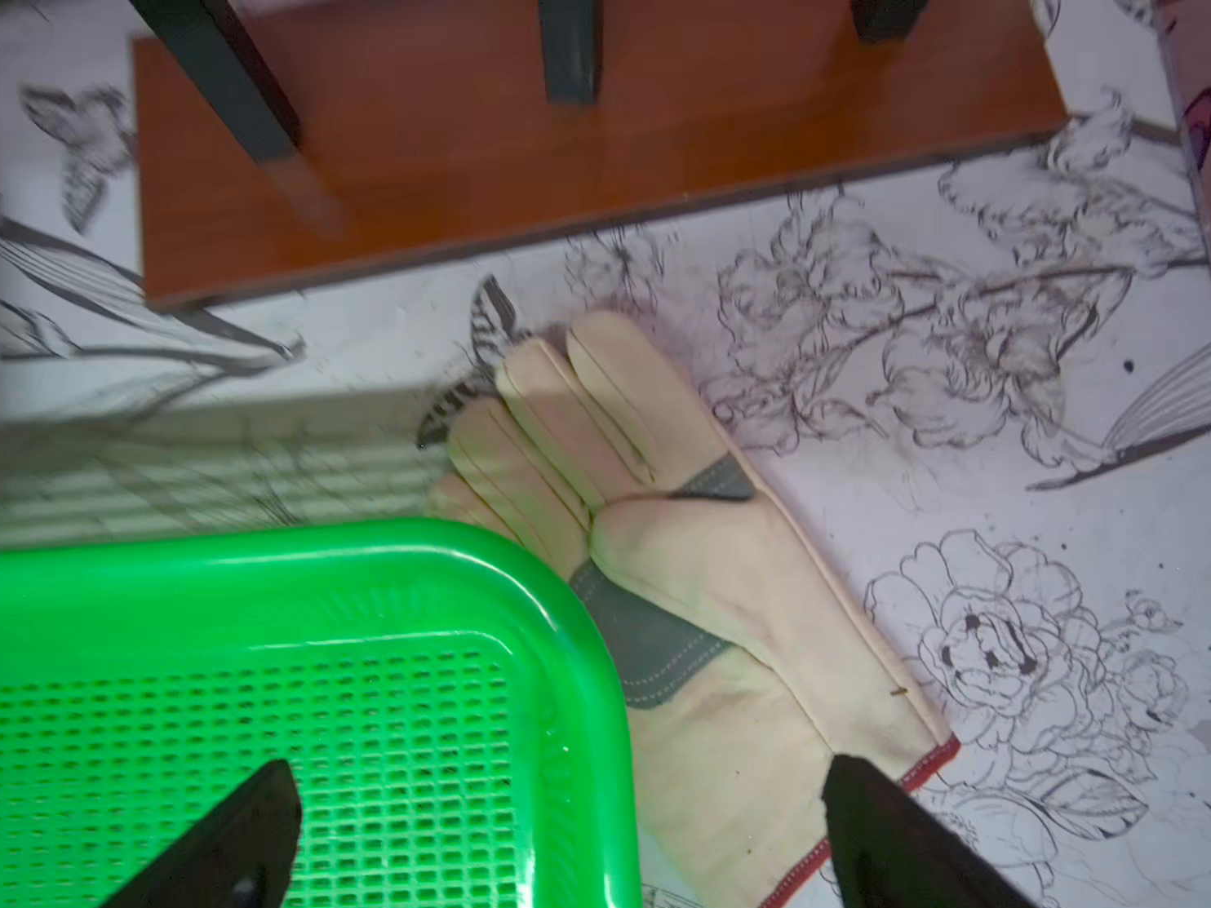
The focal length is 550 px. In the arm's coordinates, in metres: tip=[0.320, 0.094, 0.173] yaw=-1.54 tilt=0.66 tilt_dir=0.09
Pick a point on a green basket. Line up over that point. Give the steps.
Green basket: at (609, 721)
Going straight down, the gripper lands at: (577, 713)
Error right in the picture ≈ 0.009 m
Error up in the picture ≈ -0.001 m
Picture right, in the arm's axes = (cos(yaw), sin(yaw)) = (cos(-1.54), sin(-1.54)) = (0.031, -1.000)
Picture up, in the arm's axes = (-sin(yaw), cos(yaw)) = (1.000, 0.031)
Move = error right × picture right + error up × picture up = 0.009 × (0.031, -1.000) + (-0.001) × (1.000, 0.031) = (-0.001, -0.009) m
Goal = tip + move = (0.320, 0.094) + (-0.001, -0.009) = (0.319, 0.085) m
Distance to move = √((-0.001)² + (-0.009)²) = 0.009 m
Already lined up (within 0.02 m)? 0.009 < 0.02, so yes
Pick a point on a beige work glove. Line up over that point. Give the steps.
Beige work glove: at (710, 593)
Going straight down, the gripper lands at: (577, 713)
Error right in the picture ≈ 0.056 m
Error up in the picture ≈ 0.033 m
Picture right, in the arm's axes = (cos(yaw), sin(yaw)) = (cos(-1.54), sin(-1.54)) = (0.031, -1.000)
Picture up, in the arm's axes = (-sin(yaw), cos(yaw)) = (1.000, 0.031)
Move = error right × picture right + error up × picture up = 0.056 × (0.031, -1.000) + 0.033 × (1.000, 0.031) = (0.035, -0.055) m
Goal = tip + move = (0.320, 0.094) + (0.035, -0.055) = (0.355, 0.039) m
Distance to move = √(0.035² + (-0.055)²) = 0.065 m
Already lined up (within 0.02 m)? 0.065 ≥ 0.02, so no
